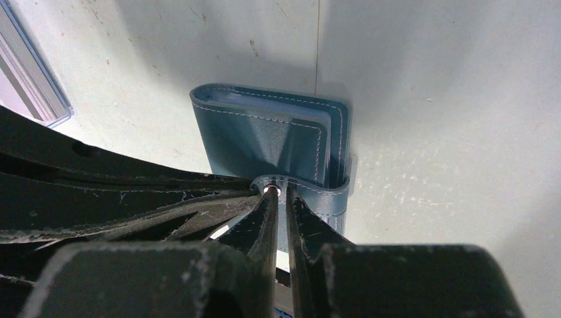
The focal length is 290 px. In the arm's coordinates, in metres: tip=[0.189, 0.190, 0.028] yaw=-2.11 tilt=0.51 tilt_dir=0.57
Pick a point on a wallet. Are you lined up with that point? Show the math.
Wallet: pixel (275, 132)
Where the gripper would land: (296, 173)
Error right in the image: about -0.003 m
Error up in the image: about 0.037 m
Image right, in the arm's axes = (cos(yaw), sin(yaw)) = (cos(-2.11), sin(-2.11)) = (-0.513, -0.858)
Image up, in the arm's axes = (-sin(yaw), cos(yaw)) = (0.858, -0.513)
Move = error right * image right + error up * image up = -0.003 * (-0.513, -0.858) + 0.037 * (0.858, -0.513) = (0.033, -0.016) m
Target = tip + move = (0.189, 0.190) + (0.033, -0.016) = (0.222, 0.174) m
Length of the move = sqrt(0.033^2 + (-0.016)^2) = 0.037 m
Lined up (within 0.02 m)? 0.037 >= 0.02, so no
